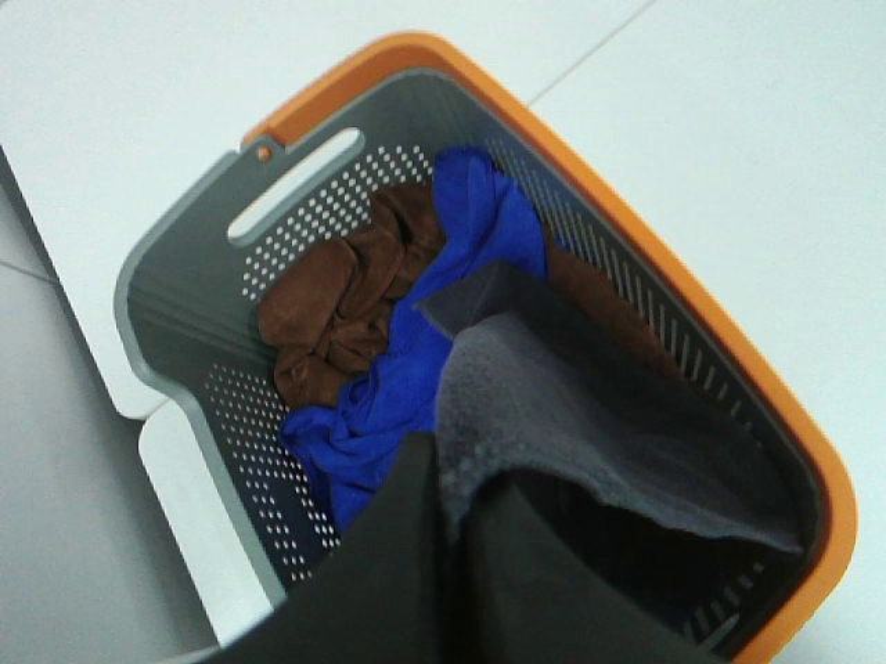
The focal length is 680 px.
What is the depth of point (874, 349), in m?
0.463
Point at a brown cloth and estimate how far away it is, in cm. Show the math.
Pixel: (324, 314)
Endpoints: (274, 375), (434, 208)
Size in pixels = √((434 - 274)² + (375 - 208)²) = 231 px
Physical size ≈ 17.6 cm
Depth = focal length · physical size / size in pixels = 680 · 17.6 / 231 = 51.8 cm
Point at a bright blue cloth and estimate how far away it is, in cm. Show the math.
Pixel: (346, 446)
Endpoints: (323, 507), (512, 180)
Size in pixels = √((512 - 323)² + (507 - 180)²) = 378 px
Physical size ≈ 26.2 cm
Depth = focal length · physical size / size in pixels = 680 · 26.2 / 378 = 47.1 cm
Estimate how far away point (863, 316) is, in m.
0.470
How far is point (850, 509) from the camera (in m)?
0.275
